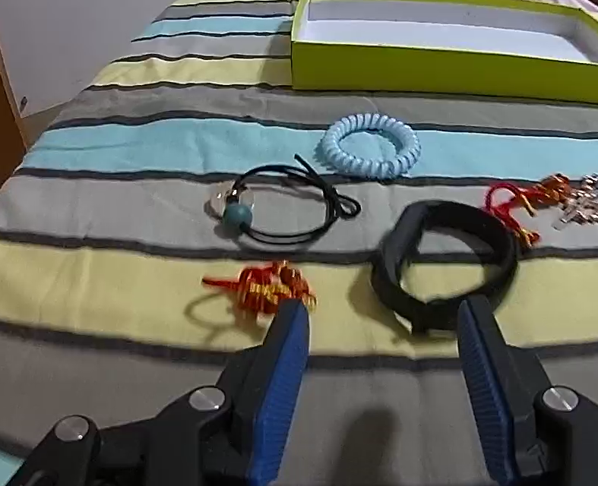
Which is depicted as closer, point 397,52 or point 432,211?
point 432,211

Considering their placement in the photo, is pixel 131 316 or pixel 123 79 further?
pixel 123 79

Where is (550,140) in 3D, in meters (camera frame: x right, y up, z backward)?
(0.152, 0.061, -0.250)

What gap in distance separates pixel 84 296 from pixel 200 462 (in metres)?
0.13

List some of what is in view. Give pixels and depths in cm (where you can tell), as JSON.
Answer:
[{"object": "teal bead", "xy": [237, 216], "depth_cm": 20.5}, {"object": "light blue spiral tie", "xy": [371, 138]}, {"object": "black wristband", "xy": [445, 263], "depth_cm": 18.9}, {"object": "green box", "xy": [464, 74], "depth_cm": 27.6}]

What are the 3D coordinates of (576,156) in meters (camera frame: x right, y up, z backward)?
(0.163, 0.049, -0.238)

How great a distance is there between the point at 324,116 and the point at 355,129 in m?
0.02

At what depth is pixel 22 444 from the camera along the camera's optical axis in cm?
13.5

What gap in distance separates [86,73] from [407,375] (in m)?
1.34

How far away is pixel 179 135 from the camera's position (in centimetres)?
26.1

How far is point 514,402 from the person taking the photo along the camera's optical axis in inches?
3.01

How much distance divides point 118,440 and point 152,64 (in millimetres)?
323

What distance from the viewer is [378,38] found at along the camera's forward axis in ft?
1.18

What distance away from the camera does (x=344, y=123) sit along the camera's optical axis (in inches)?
9.97

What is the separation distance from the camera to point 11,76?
3.583 ft

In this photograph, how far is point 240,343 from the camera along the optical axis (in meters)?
0.17

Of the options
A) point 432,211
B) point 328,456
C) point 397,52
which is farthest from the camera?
point 397,52

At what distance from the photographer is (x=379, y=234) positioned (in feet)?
0.67
